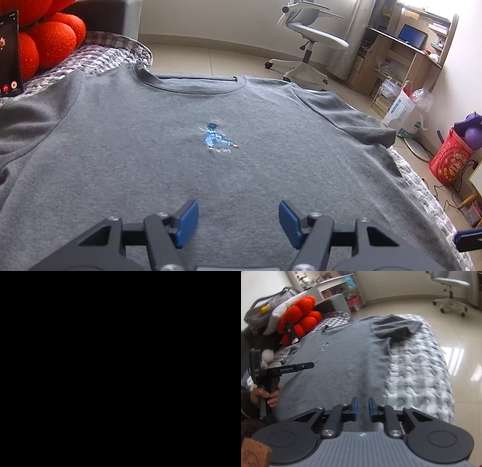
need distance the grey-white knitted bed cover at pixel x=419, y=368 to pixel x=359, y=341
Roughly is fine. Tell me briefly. About 198 millimetres.
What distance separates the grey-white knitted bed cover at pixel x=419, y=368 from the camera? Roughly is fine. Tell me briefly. Somewhere near 207 millimetres.
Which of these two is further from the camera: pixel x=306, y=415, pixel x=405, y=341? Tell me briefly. Pixel x=405, y=341, by depth.
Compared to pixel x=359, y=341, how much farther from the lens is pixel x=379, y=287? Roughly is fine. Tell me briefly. by 1361 millimetres
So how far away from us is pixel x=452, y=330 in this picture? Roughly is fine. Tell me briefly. Roughly 808 millimetres.
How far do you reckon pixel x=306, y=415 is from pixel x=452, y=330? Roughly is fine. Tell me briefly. Looks like 1254 millimetres.
